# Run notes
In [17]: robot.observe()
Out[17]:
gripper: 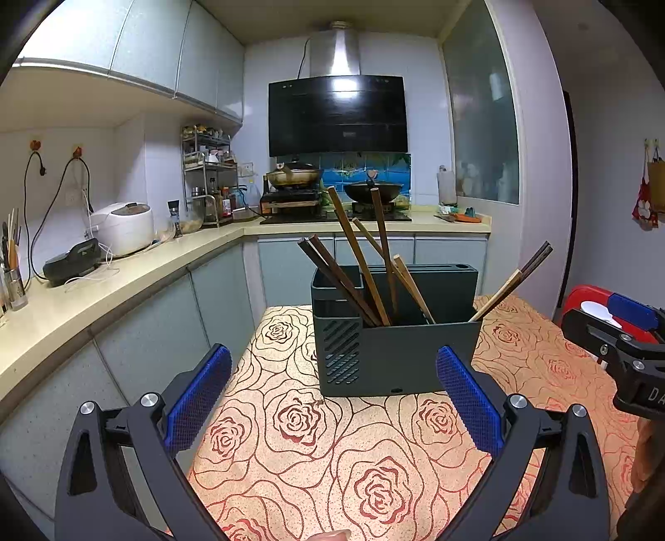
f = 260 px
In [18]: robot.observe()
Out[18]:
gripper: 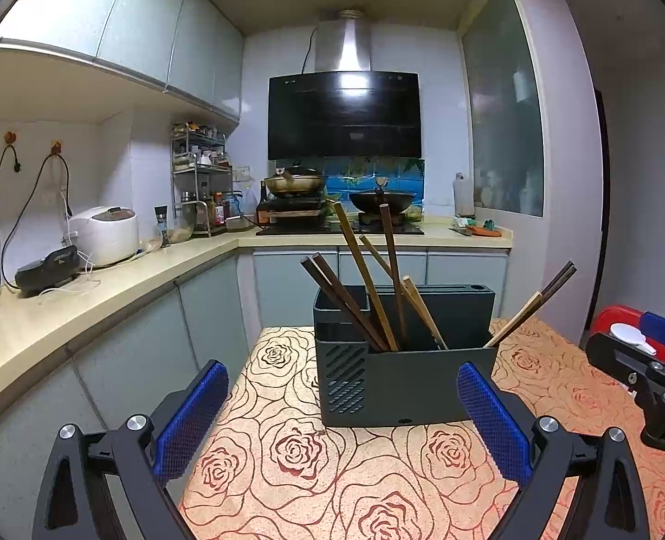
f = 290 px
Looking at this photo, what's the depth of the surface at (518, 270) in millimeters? Approximately 998 mm.
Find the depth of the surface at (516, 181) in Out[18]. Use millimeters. Approximately 999 mm.
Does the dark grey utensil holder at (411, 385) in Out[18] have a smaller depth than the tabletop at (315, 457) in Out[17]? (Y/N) N.
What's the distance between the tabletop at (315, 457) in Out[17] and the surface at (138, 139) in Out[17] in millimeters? Approximately 1359 mm.
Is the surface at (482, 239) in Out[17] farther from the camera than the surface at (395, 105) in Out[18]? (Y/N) N.
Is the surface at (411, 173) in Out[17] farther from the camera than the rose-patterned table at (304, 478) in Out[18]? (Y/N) Y.
